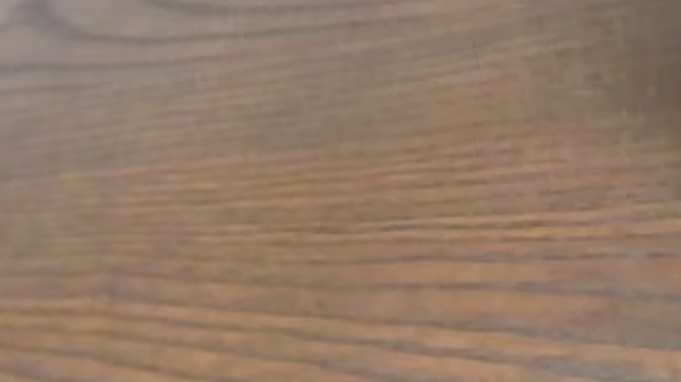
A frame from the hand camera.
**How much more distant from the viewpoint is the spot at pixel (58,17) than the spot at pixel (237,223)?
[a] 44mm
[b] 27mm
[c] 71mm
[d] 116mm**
d

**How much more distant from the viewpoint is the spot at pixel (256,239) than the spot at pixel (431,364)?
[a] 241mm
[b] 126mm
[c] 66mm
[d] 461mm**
c

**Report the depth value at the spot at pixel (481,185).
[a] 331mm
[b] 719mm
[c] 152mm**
a

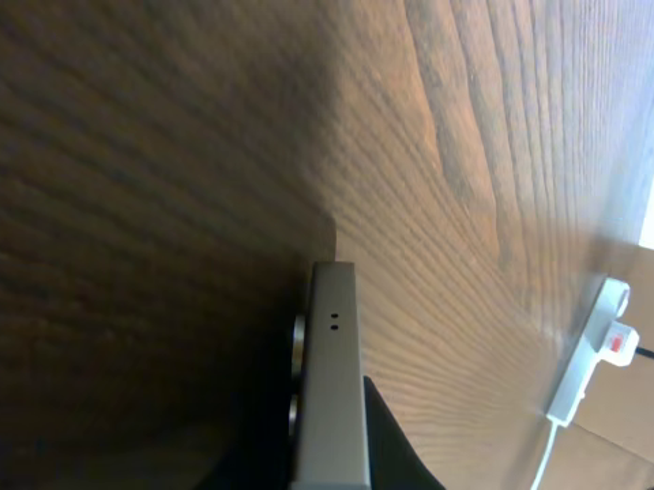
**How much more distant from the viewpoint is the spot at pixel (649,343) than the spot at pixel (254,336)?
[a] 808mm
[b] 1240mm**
a

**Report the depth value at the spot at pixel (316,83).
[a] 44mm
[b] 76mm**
b

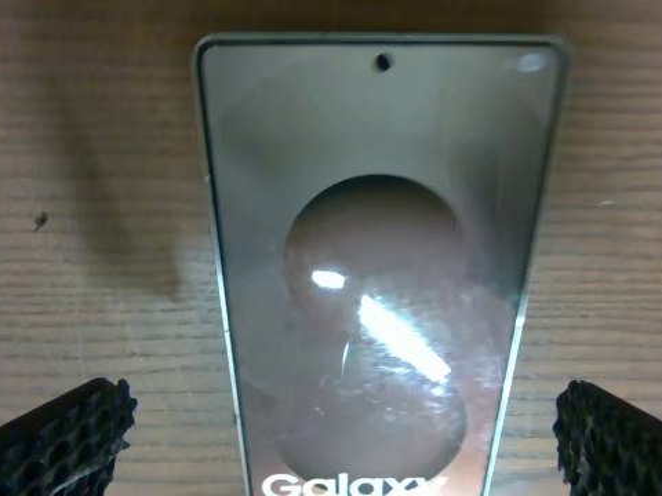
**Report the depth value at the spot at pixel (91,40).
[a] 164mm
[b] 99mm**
b

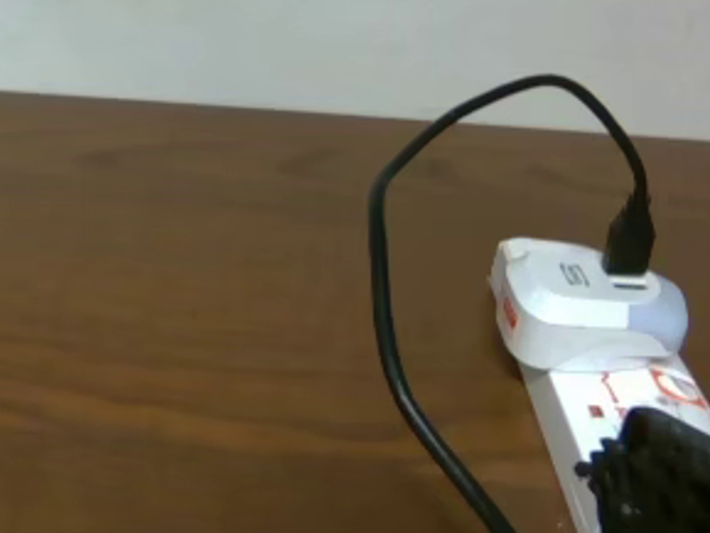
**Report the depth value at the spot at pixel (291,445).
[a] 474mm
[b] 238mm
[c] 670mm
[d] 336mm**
d

